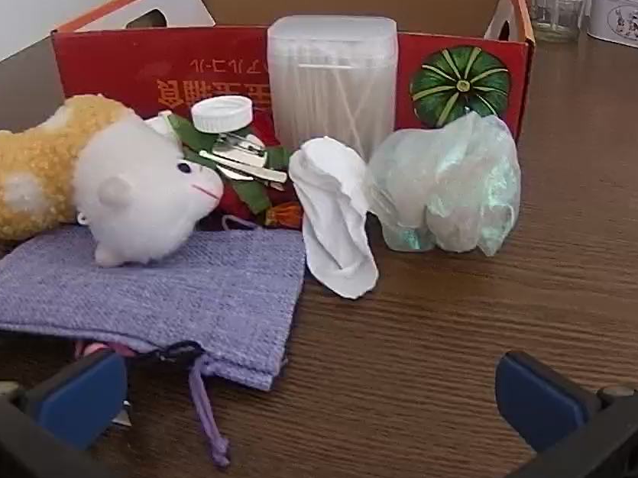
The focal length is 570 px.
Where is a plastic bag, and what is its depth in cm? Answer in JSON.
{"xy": [445, 187], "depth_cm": 22.5}
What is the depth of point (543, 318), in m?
0.221
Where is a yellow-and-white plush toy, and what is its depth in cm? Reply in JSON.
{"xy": [15, 176], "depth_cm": 25.2}
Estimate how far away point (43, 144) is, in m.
0.260
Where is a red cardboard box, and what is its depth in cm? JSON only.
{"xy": [186, 39], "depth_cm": 34.6}
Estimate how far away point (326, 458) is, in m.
0.175
